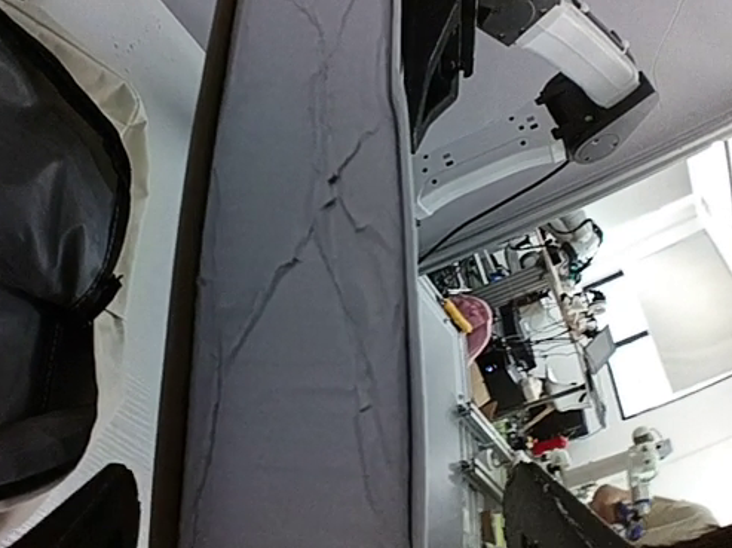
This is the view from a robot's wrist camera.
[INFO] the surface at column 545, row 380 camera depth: 3.32m
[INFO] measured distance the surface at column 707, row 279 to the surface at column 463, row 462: 4.98m
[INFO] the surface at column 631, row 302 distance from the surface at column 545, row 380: 2.22m
